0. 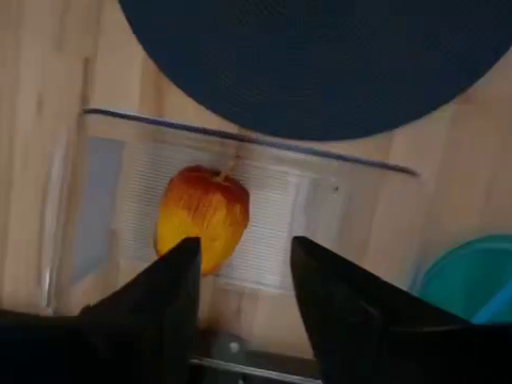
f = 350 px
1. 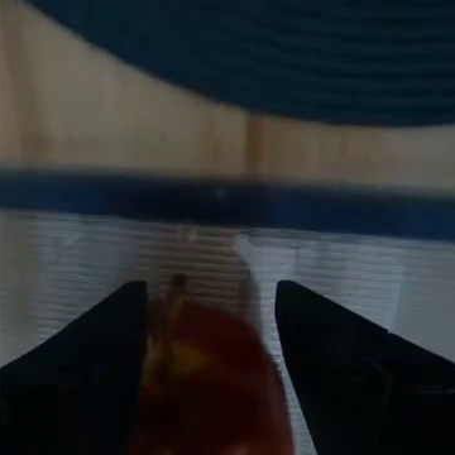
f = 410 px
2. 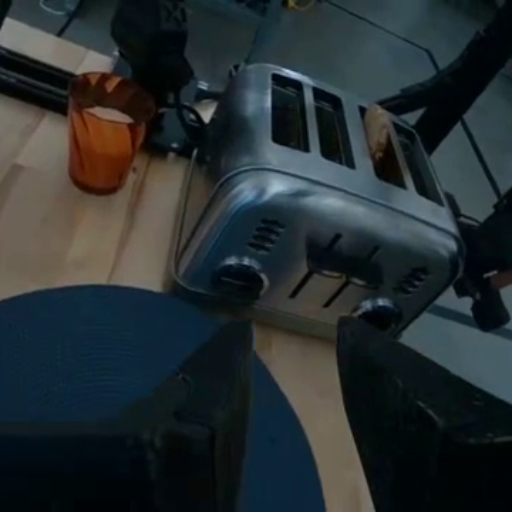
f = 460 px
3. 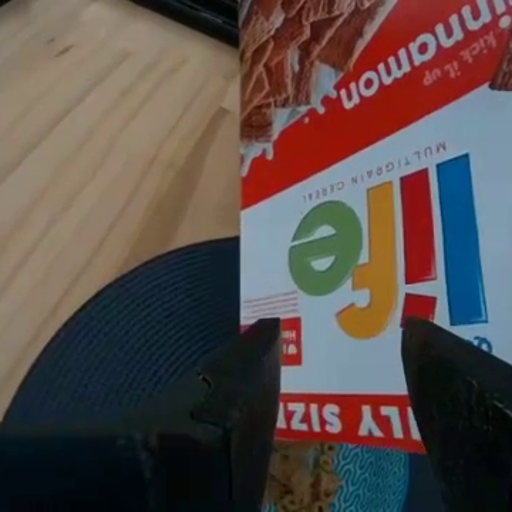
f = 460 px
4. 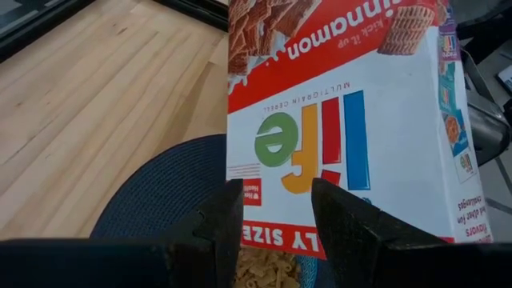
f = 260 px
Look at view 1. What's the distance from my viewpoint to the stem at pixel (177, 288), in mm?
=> 153
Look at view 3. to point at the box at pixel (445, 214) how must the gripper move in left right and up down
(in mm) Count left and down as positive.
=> (-48, -8)
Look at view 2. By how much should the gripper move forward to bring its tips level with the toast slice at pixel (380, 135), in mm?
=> 400
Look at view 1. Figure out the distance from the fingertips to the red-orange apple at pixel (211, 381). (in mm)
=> 24
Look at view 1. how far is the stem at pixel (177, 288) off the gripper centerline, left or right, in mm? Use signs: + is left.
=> 12
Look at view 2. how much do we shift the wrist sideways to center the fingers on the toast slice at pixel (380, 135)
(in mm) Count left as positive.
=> -115
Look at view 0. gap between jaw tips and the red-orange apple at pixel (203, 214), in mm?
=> 148
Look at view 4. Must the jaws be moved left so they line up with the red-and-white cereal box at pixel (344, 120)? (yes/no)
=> No
